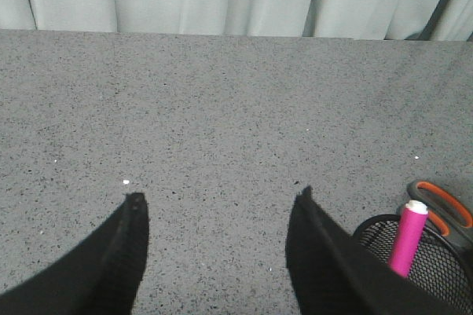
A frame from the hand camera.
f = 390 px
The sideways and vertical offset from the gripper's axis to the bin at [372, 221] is 113 millimeters to the right and 107 millimeters down.
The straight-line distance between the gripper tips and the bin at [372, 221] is 211 millimeters.
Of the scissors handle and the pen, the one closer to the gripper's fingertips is the pen.
